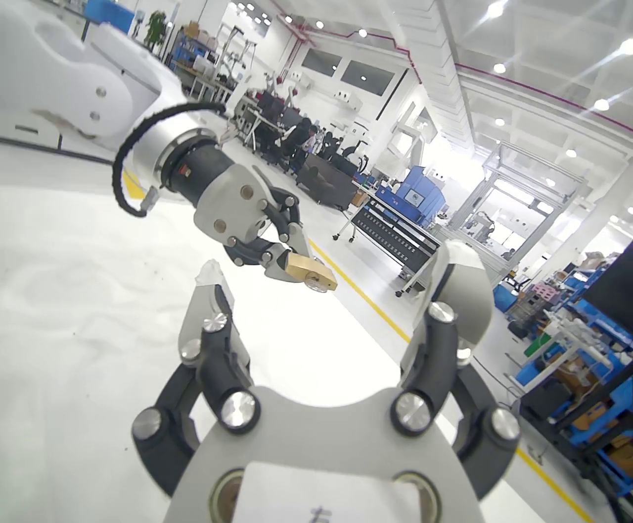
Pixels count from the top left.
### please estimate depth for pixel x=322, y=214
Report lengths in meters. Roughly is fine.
3.9 meters

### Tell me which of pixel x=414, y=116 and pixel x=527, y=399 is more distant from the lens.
Pixel x=414, y=116

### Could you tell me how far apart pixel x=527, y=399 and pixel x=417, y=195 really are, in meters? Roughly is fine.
5.4 meters

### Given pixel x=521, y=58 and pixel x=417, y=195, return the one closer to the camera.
Pixel x=521, y=58

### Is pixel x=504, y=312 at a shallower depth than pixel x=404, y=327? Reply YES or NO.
NO

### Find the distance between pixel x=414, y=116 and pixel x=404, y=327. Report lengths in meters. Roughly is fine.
5.9 meters

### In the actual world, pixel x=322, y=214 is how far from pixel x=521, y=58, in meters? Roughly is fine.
4.0 meters

